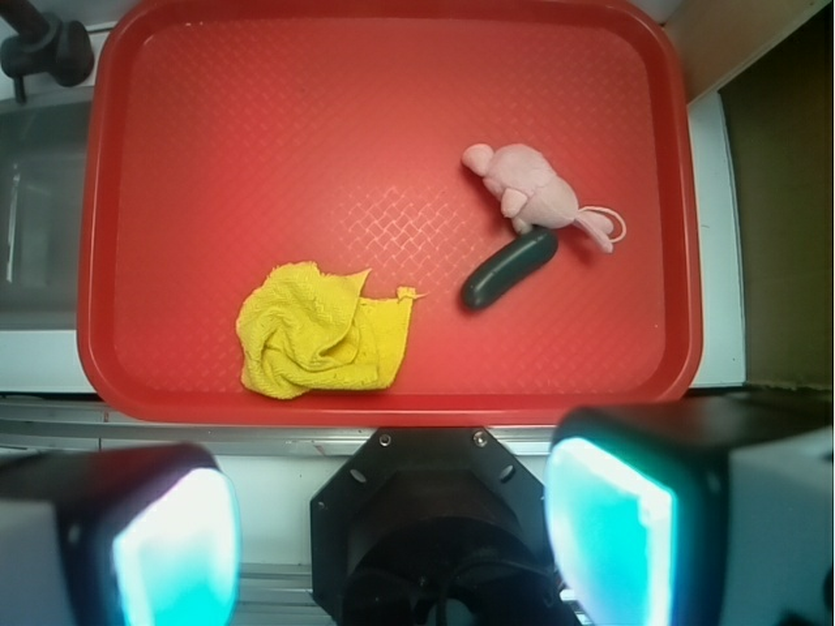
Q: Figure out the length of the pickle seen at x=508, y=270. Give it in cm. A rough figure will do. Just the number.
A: 7
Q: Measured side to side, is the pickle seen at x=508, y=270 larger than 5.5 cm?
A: no
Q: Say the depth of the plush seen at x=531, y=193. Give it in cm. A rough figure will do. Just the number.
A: 26
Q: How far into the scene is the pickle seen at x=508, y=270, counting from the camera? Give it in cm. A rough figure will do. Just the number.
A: 27
